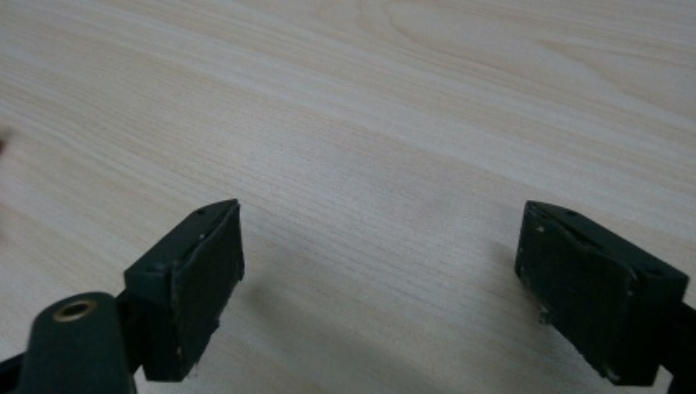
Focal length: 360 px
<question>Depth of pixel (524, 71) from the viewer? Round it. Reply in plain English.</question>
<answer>14cm or so.</answer>
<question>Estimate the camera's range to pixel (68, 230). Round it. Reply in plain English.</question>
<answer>It's 12cm away.</answer>
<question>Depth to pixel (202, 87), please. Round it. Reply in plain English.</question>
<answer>The depth is 15cm.</answer>
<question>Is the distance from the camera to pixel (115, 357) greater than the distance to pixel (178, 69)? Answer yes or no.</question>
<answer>No.</answer>
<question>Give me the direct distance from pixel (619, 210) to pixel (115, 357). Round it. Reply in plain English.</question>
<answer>About 13cm.</answer>
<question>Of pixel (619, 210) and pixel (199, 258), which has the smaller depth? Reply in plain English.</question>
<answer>It looks like pixel (199, 258) is nearer.</answer>
